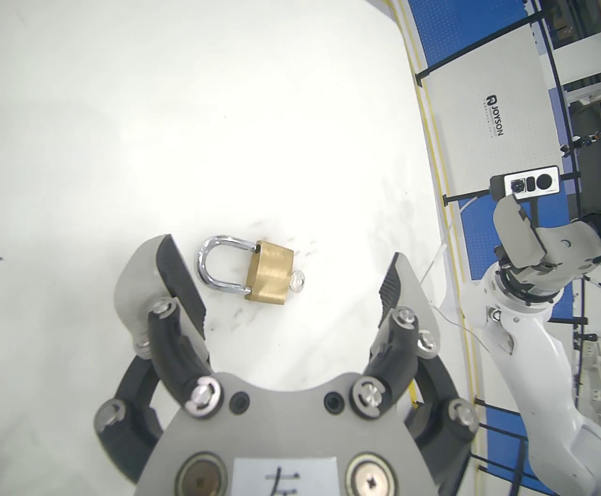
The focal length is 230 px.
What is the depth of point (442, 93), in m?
2.366
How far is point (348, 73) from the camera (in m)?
0.276
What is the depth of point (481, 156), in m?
2.323
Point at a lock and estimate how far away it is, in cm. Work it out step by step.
Position in the image: (270, 278)
Endpoints: (247, 299), (254, 242)
Size in the image = √((254 − 247)² + (299 − 242)²) = 57 px
True size ≈ 4.2 cm
Depth = focal length × true size ÷ size in the image = 230 × 4.2 ÷ 57 = 16.9 cm
